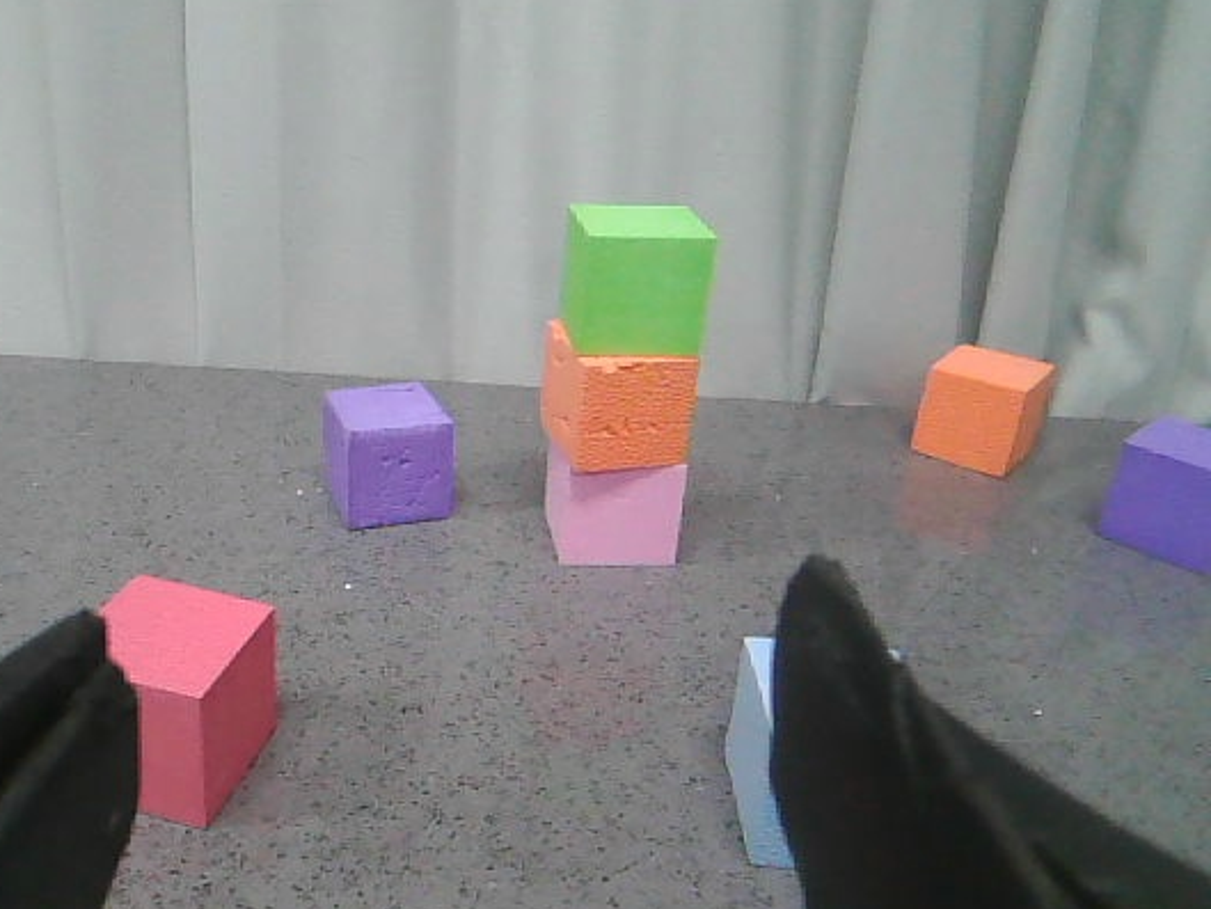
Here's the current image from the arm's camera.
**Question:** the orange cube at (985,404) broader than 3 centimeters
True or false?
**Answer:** True.

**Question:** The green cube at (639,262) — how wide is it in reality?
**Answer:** Approximately 7.1 centimeters.

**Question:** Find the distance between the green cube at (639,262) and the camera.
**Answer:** Approximately 51.9 centimeters.

